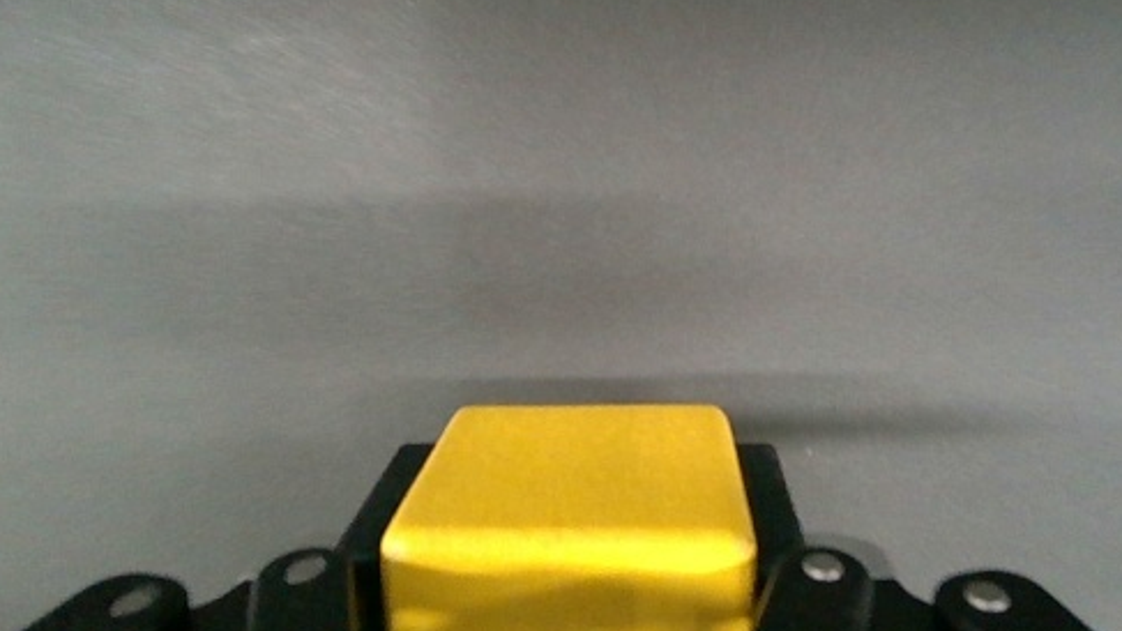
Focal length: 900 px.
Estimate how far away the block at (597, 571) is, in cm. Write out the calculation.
True size ~ 4.9 cm
Opposite edges: (383, 571), (756, 571)
Size in pixels = 756 - 383 = 373 px
Distance = focal length * true size / size in pixels = 900 * 4.9 / 373 = 11.8 cm
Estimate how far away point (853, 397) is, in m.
0.206
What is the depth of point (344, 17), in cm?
20.3
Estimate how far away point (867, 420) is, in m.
0.207
